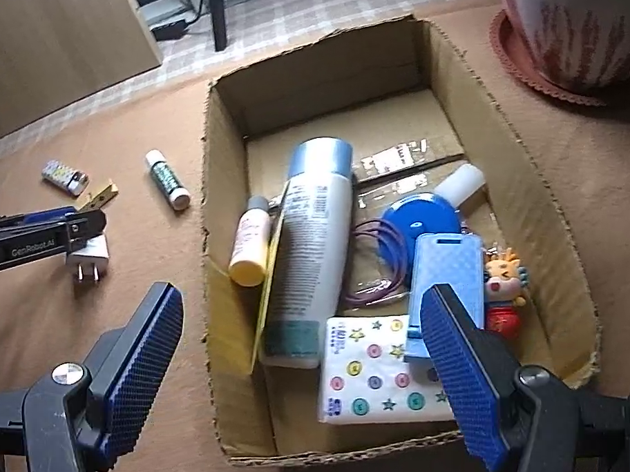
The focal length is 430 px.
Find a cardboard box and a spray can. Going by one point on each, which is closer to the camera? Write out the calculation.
Cardboard box: pixel (376, 87), depth ≈ 32.8 cm
Spray can: pixel (315, 221), depth ≈ 24.3 cm
Depths: 24.3 < 32.8
Closer: spray can
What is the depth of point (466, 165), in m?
0.258
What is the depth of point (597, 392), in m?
0.164
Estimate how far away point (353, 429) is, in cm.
19.3
